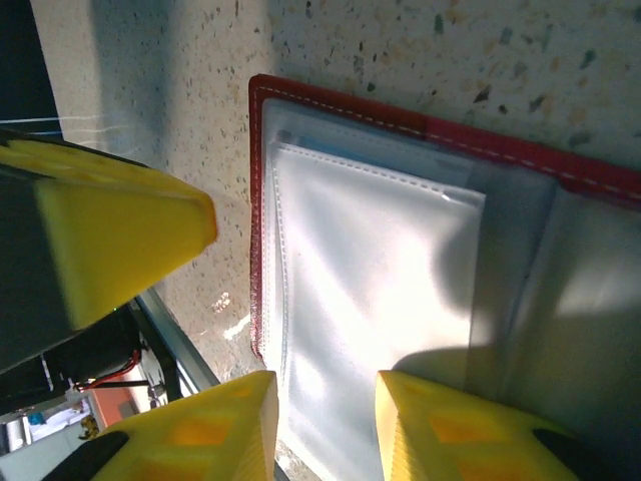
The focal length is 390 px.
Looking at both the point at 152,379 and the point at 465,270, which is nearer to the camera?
the point at 465,270

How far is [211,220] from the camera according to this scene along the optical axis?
114 mm

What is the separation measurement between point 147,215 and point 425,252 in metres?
0.07

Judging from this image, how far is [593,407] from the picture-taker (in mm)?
63

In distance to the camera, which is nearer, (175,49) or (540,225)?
(540,225)

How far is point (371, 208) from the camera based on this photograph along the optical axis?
0.08 metres

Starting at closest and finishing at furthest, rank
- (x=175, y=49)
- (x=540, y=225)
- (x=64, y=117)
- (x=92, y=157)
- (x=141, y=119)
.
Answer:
(x=540, y=225) → (x=92, y=157) → (x=175, y=49) → (x=141, y=119) → (x=64, y=117)

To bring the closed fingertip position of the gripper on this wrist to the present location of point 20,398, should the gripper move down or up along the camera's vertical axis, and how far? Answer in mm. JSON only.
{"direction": "down", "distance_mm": 82}

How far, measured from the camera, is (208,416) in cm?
7.0

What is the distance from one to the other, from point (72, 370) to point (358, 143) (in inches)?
14.01

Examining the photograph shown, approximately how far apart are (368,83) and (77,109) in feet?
1.24

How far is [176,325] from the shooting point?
279 mm

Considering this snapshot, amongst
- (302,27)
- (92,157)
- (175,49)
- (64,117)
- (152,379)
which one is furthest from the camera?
(64,117)

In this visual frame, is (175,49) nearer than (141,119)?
Yes

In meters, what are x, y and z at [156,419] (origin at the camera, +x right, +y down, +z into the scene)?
(-0.029, 0.030, 0.067)

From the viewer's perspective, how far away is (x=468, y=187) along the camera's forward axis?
0.219ft

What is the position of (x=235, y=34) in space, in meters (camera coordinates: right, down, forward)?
(-0.027, -0.065, 0.120)

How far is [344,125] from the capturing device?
0.09m

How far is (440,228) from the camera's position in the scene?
0.07 m

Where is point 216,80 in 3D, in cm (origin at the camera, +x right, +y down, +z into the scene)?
(-3.7, -5.8, 13.7)

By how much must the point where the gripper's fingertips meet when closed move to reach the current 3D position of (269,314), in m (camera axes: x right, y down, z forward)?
(-0.019, -0.011, 0.042)

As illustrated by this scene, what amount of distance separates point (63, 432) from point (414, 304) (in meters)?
4.34

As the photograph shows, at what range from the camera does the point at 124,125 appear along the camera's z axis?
9.76 inches

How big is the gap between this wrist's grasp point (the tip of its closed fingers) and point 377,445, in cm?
2.7

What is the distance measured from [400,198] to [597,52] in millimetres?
37

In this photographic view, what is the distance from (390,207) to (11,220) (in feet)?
0.26

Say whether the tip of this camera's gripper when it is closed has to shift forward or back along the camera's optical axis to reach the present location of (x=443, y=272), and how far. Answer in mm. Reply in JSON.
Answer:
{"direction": "back", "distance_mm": 20}
